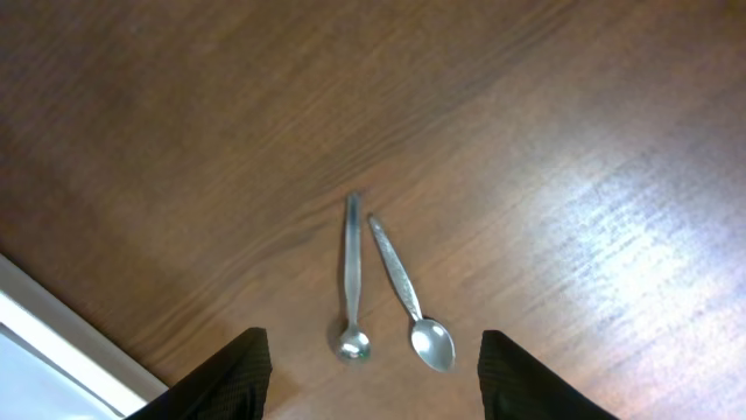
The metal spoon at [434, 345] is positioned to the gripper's right.
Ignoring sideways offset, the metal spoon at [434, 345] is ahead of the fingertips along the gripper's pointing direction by fifteen centimetres.
